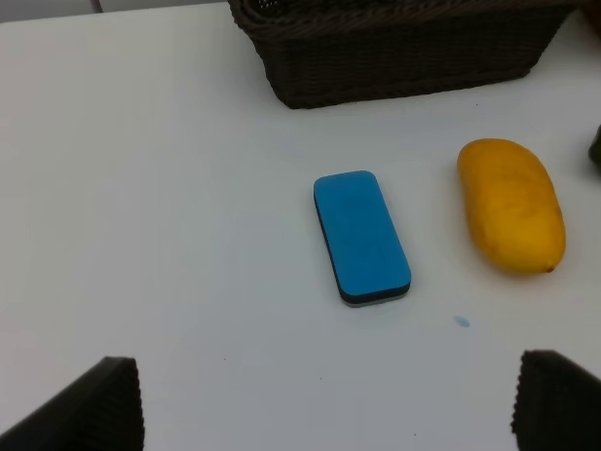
- Point (391, 346) — depth?
[A] 15 cm
[B] 24 cm
[C] 38 cm
[D] 10 cm
- [C] 38 cm
- Estimate the camera's range to point (544, 359).
[A] 11 cm
[B] 6 cm
- [A] 11 cm
- Let me know the depth of point (445, 361).
[A] 38 cm
[B] 26 cm
- [A] 38 cm
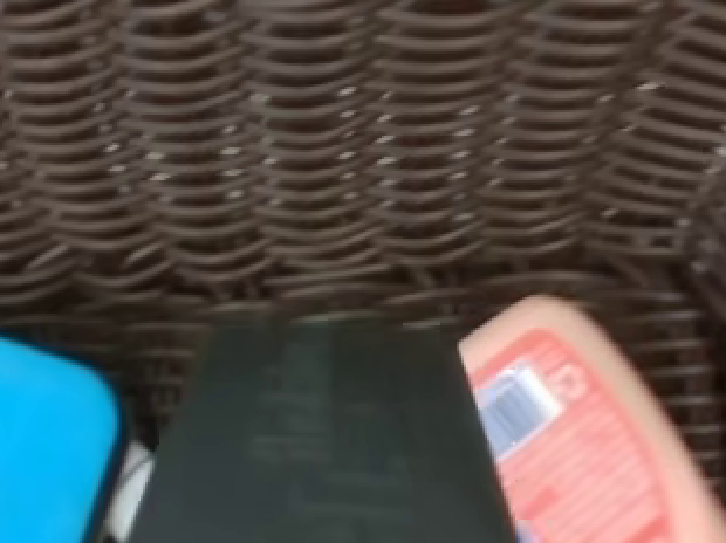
- Point (396, 94) — depth?
[A] 45 cm
[B] 26 cm
- [B] 26 cm
- Estimate the camera's range to point (441, 183).
[A] 28 cm
[B] 20 cm
- [A] 28 cm
- Let me know the depth of point (717, 303).
[A] 85 cm
[B] 51 cm
[C] 30 cm
[D] 142 cm
- [C] 30 cm
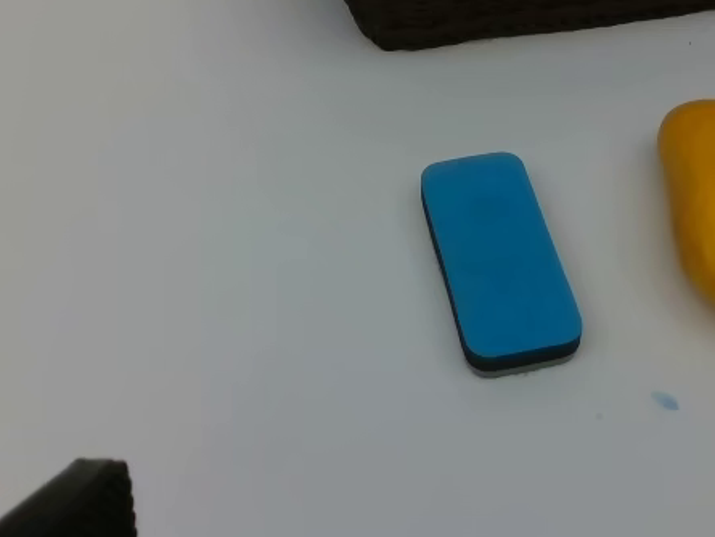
- Point (228, 251) — depth?
[A] 45 cm
[B] 99 cm
- [A] 45 cm
- Estimate the camera's range to point (389, 365).
[A] 64 cm
[B] 26 cm
[C] 41 cm
[D] 101 cm
- [C] 41 cm
- Let me know the depth of point (118, 523).
[A] 11 cm
[B] 6 cm
- [A] 11 cm
